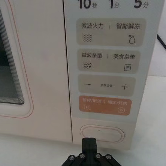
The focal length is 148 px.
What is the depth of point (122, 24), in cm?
12.3
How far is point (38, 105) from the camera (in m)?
0.19
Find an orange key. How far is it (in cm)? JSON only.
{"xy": [104, 105], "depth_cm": 16.9}
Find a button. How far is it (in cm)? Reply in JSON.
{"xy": [102, 134], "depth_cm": 19.4}
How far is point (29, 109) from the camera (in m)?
0.20
